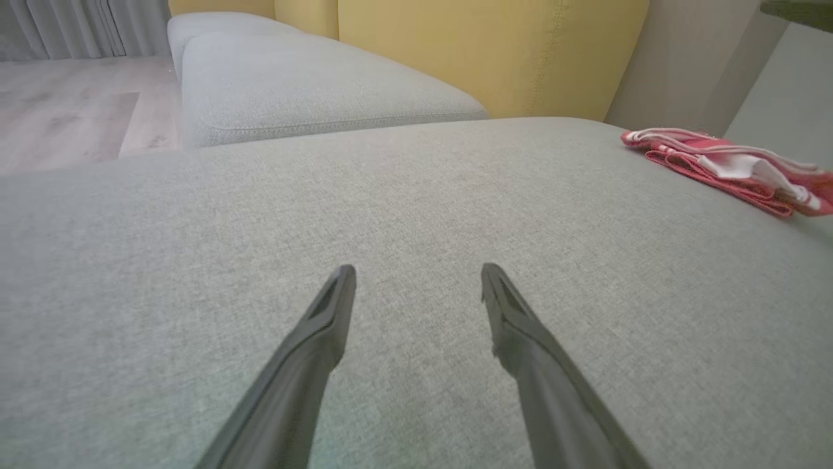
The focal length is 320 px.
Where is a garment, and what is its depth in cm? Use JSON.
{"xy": [768, 171], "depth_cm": 27.7}
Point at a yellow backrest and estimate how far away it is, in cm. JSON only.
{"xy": [533, 54], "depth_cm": 60.9}
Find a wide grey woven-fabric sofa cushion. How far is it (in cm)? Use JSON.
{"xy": [287, 85], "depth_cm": 52.7}
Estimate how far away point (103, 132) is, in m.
1.194
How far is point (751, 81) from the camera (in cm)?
69.9
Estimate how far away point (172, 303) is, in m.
0.128
